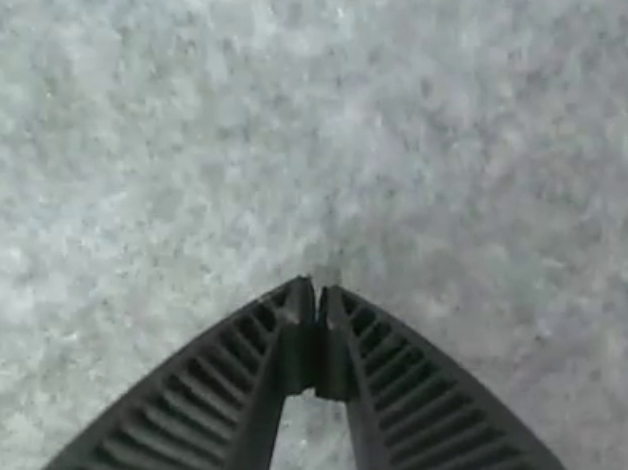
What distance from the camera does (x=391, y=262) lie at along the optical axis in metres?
0.132

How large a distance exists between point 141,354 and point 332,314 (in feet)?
0.131

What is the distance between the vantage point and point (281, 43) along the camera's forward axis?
0.438 feet

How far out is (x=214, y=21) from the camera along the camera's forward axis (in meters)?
0.135

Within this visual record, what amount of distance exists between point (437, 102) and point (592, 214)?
0.034 meters

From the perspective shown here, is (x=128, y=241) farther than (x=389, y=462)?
Yes

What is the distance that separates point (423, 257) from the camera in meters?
0.131

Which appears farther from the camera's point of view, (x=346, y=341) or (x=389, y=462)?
(x=346, y=341)

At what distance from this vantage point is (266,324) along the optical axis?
0.397 feet

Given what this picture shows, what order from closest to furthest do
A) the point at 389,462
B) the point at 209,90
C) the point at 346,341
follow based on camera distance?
the point at 389,462, the point at 346,341, the point at 209,90

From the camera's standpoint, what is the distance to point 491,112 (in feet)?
0.424

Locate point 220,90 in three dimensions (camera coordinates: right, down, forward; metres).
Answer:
(-0.017, -0.027, 0.135)

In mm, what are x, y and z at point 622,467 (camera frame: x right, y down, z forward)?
(54, 41, 129)

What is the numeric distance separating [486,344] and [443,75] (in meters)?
0.049

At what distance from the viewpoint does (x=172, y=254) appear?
0.136 m

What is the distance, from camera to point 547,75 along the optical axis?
5.04 inches

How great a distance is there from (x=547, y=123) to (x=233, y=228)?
0.060m

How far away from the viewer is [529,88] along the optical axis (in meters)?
0.128

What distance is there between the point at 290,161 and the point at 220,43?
0.026 metres

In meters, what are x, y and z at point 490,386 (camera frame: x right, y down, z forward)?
(0.032, 0.027, 0.131)

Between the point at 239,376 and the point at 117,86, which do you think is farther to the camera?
the point at 117,86

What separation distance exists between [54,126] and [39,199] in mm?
14

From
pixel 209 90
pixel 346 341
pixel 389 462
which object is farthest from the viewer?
pixel 209 90
